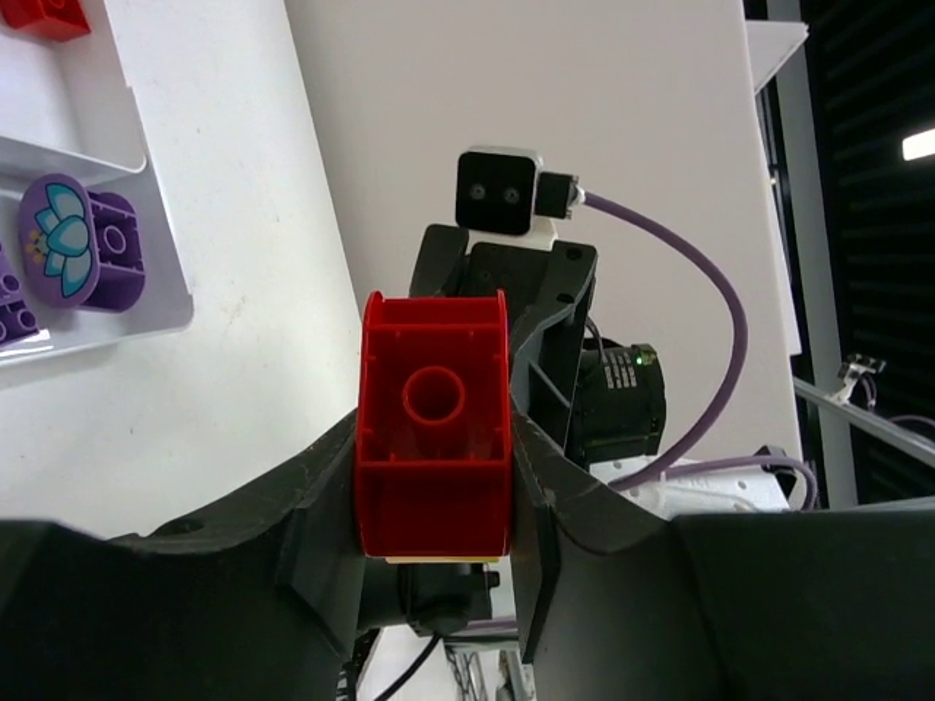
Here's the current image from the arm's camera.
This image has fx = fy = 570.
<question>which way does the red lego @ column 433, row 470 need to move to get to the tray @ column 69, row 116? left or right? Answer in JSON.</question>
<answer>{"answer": "left"}</answer>
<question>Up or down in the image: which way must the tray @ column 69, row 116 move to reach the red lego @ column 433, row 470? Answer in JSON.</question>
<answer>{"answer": "down"}</answer>
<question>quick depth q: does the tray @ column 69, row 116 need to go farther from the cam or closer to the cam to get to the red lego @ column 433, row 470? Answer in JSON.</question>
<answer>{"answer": "closer"}</answer>
